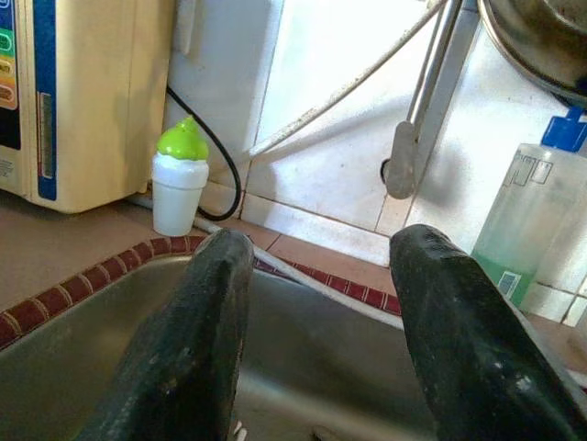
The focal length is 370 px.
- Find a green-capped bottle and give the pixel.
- <179, 185>
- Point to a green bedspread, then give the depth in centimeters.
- No green bedspread in view.
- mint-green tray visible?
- No.
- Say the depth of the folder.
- No folder in view.
